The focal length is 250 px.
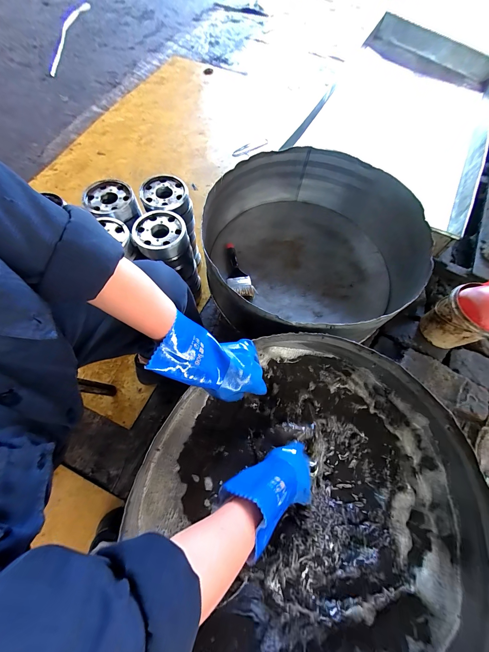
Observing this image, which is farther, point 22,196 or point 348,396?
point 348,396

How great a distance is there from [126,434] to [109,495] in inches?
6.12

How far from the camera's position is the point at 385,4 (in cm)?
166.2

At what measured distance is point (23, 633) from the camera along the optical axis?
14.3cm

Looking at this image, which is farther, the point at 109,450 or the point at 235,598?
the point at 109,450

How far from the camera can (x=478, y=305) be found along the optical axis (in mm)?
676

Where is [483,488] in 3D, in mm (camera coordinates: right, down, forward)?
(388, 265, 399)

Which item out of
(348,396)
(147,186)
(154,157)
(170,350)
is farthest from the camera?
(154,157)

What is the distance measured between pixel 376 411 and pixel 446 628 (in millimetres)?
319

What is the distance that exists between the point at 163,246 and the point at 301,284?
0.414 m

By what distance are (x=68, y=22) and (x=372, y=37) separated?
1774 mm

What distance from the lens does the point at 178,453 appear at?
46.4 centimetres

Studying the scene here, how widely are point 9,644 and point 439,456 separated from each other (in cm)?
62.2

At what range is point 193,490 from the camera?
0.446 m

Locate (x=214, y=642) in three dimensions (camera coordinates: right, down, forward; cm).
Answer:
(-4.5, 48.3, 37.5)

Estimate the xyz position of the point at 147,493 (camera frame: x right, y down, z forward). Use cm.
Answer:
(-17.1, 29.6, 43.3)

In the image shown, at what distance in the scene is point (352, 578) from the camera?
1.317 ft

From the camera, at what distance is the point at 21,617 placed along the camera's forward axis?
0.487ft

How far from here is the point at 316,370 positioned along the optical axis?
0.558 meters

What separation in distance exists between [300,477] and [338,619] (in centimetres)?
20.8

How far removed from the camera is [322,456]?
18.93 inches

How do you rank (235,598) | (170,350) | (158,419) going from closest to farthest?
(170,350)
(235,598)
(158,419)
